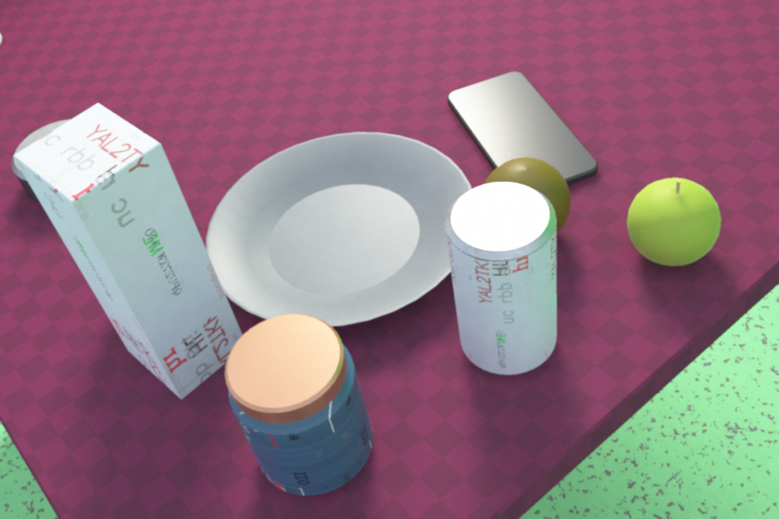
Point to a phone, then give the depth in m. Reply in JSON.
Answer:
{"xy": [519, 126], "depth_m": 0.752}

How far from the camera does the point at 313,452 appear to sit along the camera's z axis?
0.508 m

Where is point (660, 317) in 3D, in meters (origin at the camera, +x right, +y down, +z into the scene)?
(0.187, 0.040, 0.605)

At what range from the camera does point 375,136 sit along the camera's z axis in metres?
0.748

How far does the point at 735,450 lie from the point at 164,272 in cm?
109.0

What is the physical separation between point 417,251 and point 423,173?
81mm

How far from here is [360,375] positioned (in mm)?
607

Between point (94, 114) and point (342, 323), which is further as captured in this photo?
point (342, 323)

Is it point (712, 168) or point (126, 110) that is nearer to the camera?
point (712, 168)

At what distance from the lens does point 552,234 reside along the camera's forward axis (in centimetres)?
51.2

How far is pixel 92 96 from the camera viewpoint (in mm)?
891

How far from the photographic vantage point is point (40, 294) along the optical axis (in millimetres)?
706

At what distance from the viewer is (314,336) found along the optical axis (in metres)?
0.511

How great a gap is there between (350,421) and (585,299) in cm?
20.7

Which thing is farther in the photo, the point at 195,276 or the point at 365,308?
the point at 365,308

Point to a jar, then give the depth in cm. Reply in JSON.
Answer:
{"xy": [299, 404], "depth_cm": 48.0}

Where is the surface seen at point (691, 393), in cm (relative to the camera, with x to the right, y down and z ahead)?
(49.5, 22.0, 143.1)

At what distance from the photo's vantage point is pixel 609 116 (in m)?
0.757

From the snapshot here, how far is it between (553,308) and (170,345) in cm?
25.3
